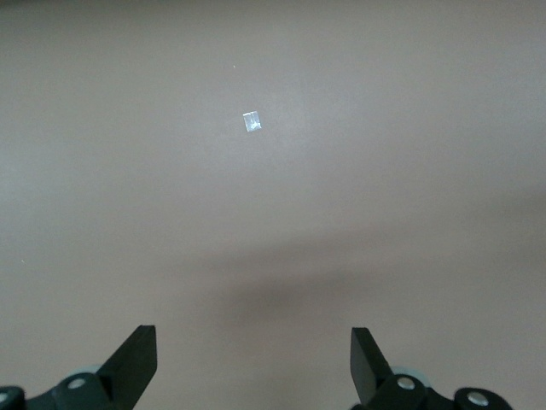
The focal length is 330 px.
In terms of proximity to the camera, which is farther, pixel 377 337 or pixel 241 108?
pixel 377 337

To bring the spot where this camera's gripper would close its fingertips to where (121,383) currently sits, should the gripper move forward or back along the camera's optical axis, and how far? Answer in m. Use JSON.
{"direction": "back", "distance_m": 0.047}

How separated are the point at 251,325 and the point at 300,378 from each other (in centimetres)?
13.7

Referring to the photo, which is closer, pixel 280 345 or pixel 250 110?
pixel 250 110

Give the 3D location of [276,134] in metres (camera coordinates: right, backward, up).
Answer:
(0.002, -0.547, 0.123)

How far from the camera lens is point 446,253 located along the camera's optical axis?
567mm

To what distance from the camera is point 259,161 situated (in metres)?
0.55

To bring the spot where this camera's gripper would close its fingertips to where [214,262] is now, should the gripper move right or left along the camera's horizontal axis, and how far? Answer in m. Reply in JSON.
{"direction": "left", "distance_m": 0.096}

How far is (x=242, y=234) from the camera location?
22.44 inches

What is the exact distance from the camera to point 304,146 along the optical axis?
21.63 inches

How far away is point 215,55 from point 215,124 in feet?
0.36

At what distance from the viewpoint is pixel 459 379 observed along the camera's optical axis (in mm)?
595

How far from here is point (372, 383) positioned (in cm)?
11.6

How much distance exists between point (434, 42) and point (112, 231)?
2.042 feet

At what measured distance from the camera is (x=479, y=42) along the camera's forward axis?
1.716 feet

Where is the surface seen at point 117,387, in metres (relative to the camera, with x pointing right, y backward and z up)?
(-0.056, -0.115, -0.063)

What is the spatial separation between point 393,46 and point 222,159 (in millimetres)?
331

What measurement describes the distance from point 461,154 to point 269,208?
0.33 metres

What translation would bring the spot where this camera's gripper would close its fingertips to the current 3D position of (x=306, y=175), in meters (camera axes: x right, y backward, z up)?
(0.062, -0.391, 0.118)

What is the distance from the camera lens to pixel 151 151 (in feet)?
1.82

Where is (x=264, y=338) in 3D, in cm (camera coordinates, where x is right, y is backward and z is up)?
(-2.1, -59.3, -23.3)

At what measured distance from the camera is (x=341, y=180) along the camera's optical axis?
555 mm

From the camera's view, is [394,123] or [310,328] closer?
[394,123]

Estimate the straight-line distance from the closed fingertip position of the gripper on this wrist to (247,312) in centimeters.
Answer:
44.2

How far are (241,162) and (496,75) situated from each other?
43.8 cm
